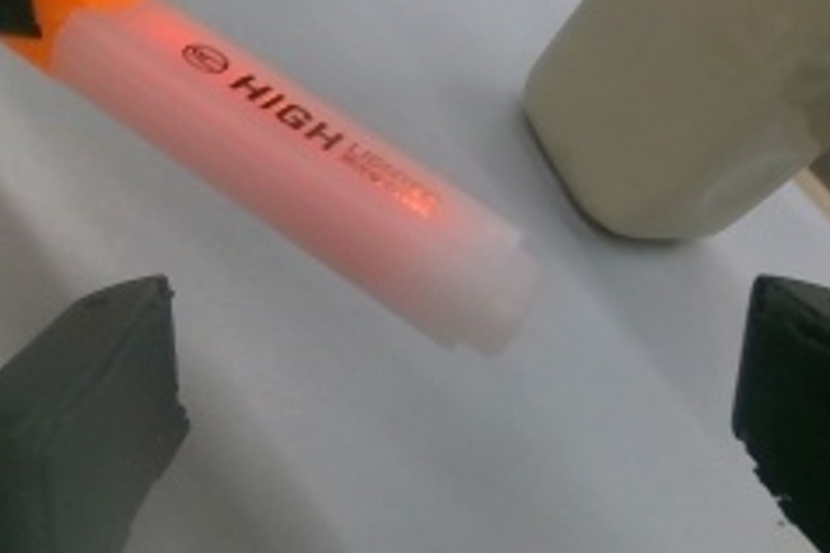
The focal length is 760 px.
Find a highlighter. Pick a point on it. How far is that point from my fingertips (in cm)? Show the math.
Where the fingertips would meet: pixel (450, 326), depth ≈ 11.2 cm
Highlighter: pixel (281, 152), depth ≈ 11.6 cm
Forward = object depth - fingertip depth = 11.6 - 11.2 = 0.4 cm
Right of the fingertips ≈ -2.5 cm
Down from the fingertips ≈ -2.6 cm
Total distance = √(forward² + right² + down²) = √(0.4² + (-2.5)² + (-2.6)²) = 3.6 cm
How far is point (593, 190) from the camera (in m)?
0.27
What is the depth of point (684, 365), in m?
0.26
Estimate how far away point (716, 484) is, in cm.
22.9
